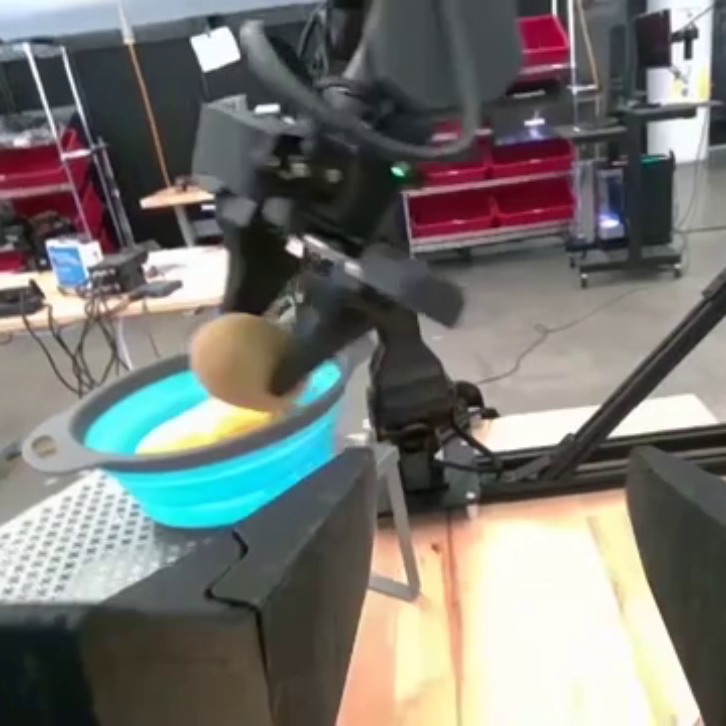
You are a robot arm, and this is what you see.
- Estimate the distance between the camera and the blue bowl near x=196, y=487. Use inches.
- Depth: 16in.
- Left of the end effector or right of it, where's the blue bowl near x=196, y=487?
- left
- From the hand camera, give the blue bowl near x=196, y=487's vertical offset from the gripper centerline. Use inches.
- It's 6in down.
